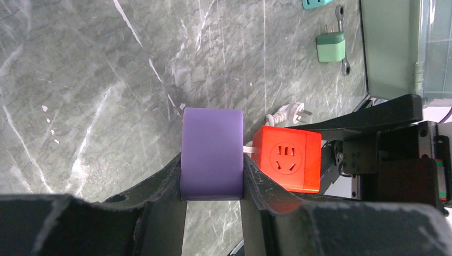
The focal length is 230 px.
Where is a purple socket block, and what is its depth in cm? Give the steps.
Position in the image: (212, 133)
Opposite edges: (211, 199), (213, 108)
Span in the image = sqrt((213 - 211)^2 + (199 - 108)^2) = 91 px
Actual span ≈ 4.6 cm
Depth = focal length * actual span / span in the image = 230 * 4.6 / 91 = 11.6 cm
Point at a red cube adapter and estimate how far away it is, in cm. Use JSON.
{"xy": [286, 154], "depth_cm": 21.6}
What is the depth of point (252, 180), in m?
0.10
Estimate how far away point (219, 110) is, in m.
0.12
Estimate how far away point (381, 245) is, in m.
0.03
